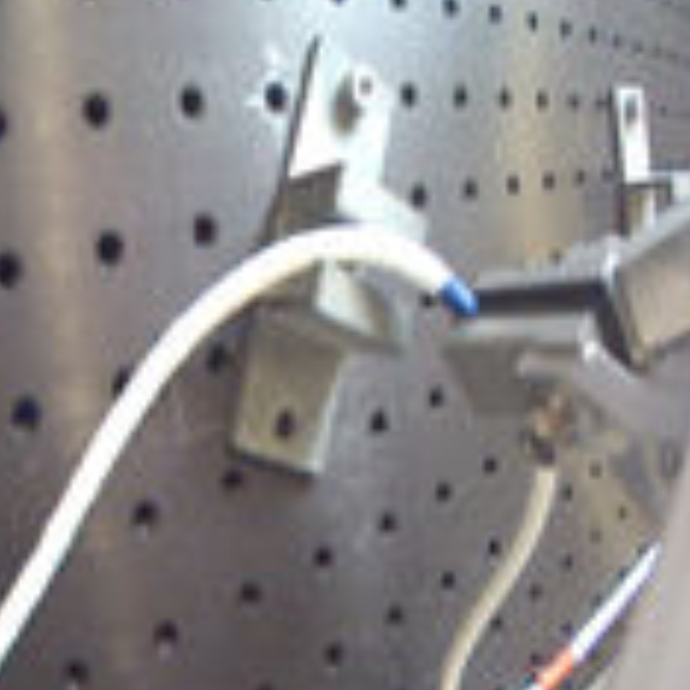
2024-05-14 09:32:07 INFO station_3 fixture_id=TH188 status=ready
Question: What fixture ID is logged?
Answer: The logged fixture ID is TH188.

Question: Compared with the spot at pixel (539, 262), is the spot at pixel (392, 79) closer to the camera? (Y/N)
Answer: Y

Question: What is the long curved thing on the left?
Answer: It is a white cable or tube with a blue tip.

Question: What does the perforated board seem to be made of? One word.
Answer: Metal

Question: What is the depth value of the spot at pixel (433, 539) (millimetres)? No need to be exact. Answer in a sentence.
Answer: The spot at pixel (433, 539) lies at roughly 202 millimeters from the camera.

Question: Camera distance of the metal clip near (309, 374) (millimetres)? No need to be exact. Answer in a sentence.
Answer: The distance between the lens and the metal clip near (309, 374) is 166 millimeters.

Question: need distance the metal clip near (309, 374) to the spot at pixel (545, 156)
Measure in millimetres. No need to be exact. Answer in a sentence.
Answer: The segment joining the metal clip near (309, 374) and the spot at pixel (545, 156) has a length of 129 millimeters.

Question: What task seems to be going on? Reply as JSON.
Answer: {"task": "handling or routing a cable at a perforated board"}

